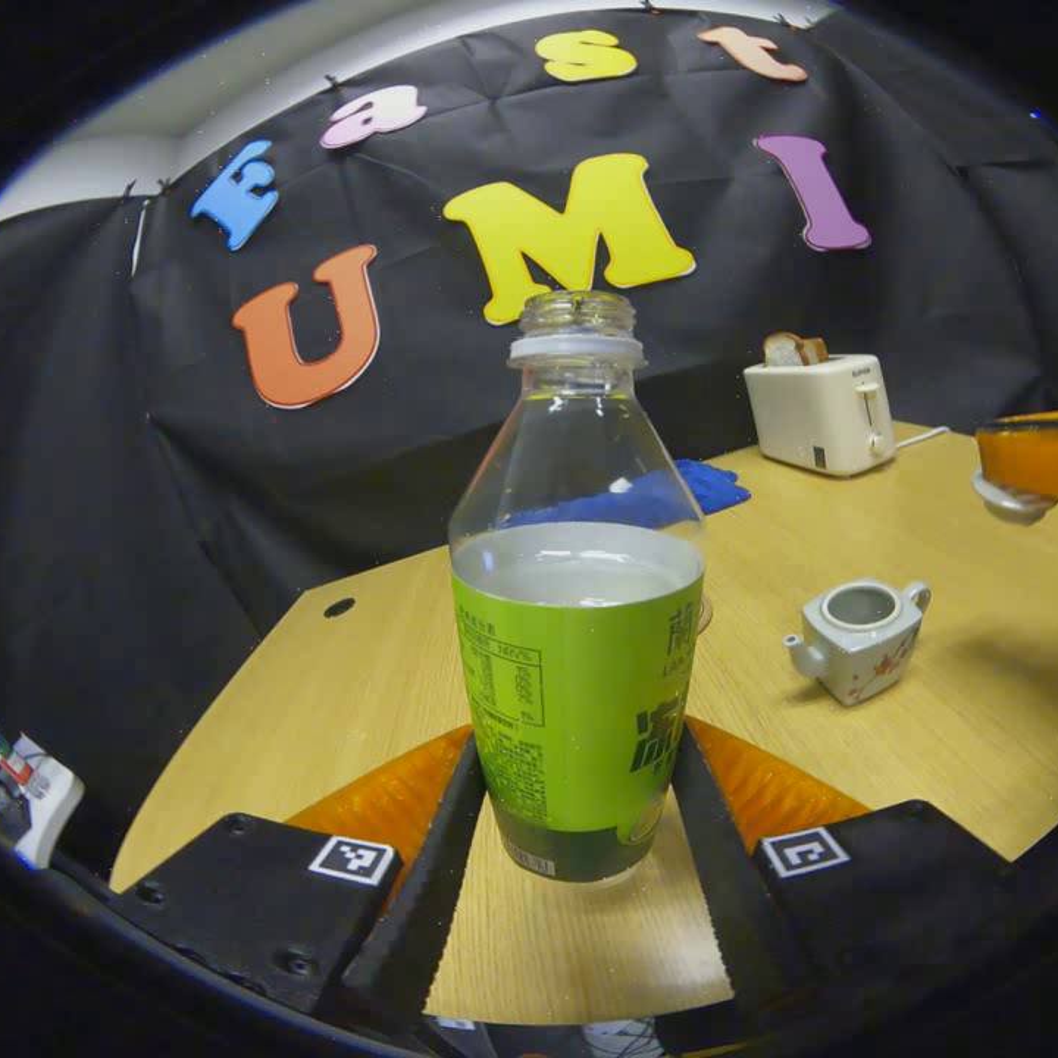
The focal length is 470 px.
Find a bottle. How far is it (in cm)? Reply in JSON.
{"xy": [573, 531], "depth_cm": 8.6}
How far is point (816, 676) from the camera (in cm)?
22.2
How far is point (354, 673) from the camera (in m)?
0.40
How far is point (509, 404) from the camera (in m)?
0.67
